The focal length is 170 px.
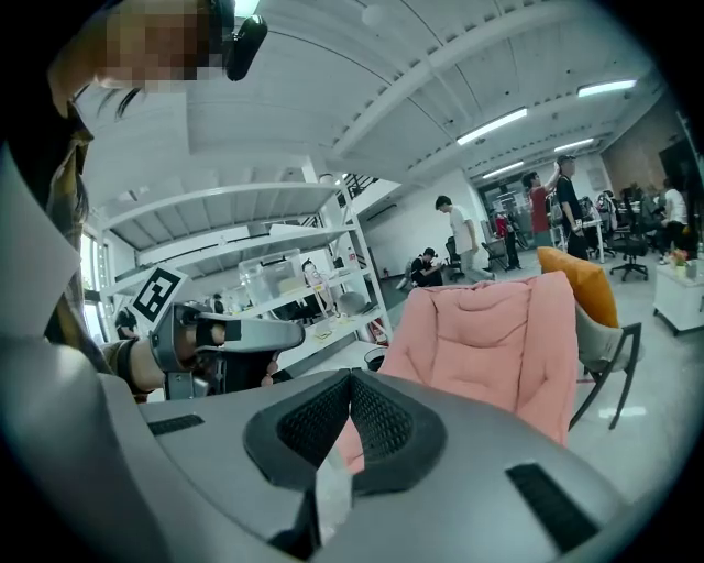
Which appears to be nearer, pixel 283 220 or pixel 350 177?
pixel 283 220

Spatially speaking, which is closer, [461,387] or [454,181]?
[461,387]

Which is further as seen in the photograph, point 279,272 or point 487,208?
point 487,208

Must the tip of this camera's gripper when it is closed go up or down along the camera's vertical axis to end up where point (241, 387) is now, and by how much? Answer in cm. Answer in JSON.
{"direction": "down", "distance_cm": 5.4}

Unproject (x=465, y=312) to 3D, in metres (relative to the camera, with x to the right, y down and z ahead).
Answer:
(0.430, 0.103, 0.555)

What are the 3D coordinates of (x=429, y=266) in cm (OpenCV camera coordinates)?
(159.4, -39.4, 324.2)

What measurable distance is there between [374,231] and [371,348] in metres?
4.693

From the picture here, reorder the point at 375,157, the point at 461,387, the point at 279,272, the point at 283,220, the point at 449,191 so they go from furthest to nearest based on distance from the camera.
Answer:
the point at 449,191 → the point at 375,157 → the point at 283,220 → the point at 279,272 → the point at 461,387

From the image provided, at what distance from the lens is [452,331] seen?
59.3 cm

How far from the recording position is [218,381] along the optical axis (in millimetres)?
120

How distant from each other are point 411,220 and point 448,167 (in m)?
1.780

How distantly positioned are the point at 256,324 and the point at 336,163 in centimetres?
285.2

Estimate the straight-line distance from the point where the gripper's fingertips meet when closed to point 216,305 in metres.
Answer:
0.187

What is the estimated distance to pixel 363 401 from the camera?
0.281ft

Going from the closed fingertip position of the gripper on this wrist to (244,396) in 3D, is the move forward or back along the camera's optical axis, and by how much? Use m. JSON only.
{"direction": "back", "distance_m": 0.043}

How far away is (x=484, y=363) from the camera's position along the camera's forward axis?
1.537 ft

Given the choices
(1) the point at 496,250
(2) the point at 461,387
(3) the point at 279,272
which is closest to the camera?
(2) the point at 461,387

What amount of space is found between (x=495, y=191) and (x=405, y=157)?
3.056 m

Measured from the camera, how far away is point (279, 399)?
66 millimetres

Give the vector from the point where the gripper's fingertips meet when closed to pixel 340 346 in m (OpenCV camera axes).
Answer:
(-0.144, 0.713, 1.890)

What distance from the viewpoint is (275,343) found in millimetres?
151

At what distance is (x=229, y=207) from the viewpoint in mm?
1071

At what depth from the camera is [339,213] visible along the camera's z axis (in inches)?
75.26

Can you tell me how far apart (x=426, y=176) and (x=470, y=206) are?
1378 millimetres

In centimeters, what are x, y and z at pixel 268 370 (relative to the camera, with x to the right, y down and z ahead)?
(-9.5, 9.6, 16.5)

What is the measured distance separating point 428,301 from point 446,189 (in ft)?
15.011

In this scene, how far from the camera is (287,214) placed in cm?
168.1
